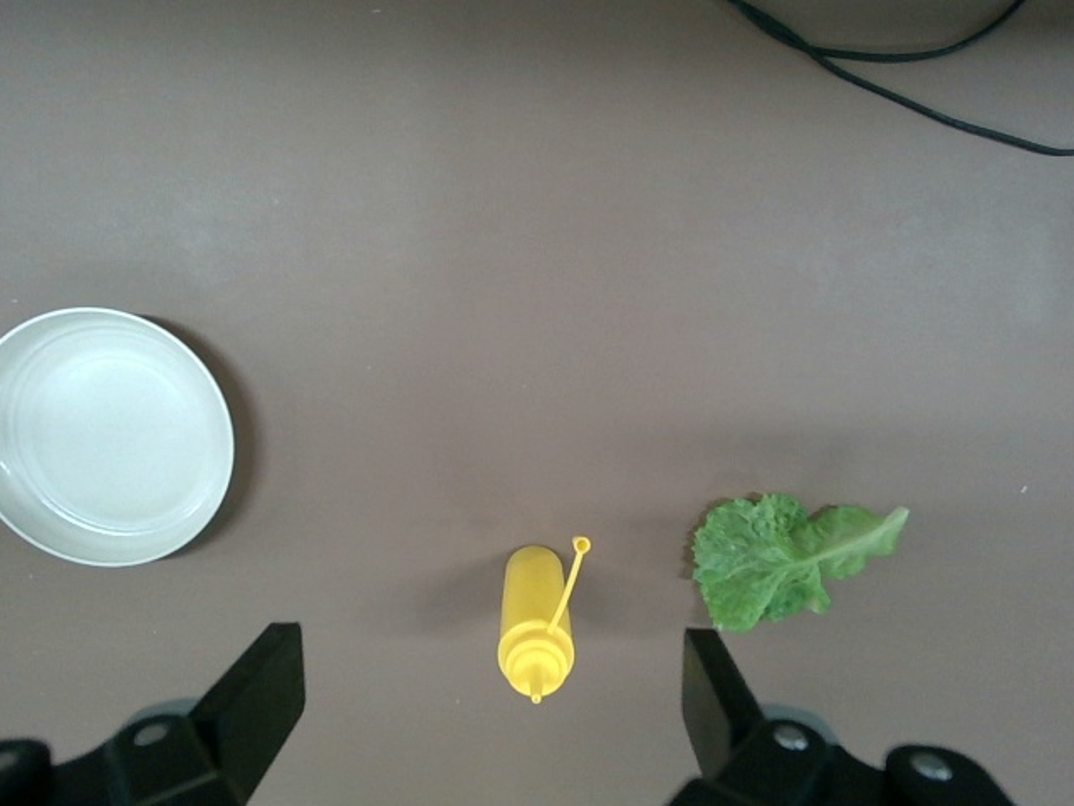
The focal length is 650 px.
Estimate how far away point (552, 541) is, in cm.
53.9
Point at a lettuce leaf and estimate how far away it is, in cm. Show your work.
Position in the image: (762, 554)
Edge pixels: (695, 562), (865, 562)
Size in pixels = 865 − 695 = 170 px
Actual size ≈ 13.8 cm
Depth = focal length × actual size / size in pixels = 650 × 13.8 / 170 = 52.8 cm
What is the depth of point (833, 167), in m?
0.505
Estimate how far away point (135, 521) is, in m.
0.515
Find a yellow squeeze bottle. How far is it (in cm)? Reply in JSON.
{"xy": [534, 654], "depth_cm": 39.4}
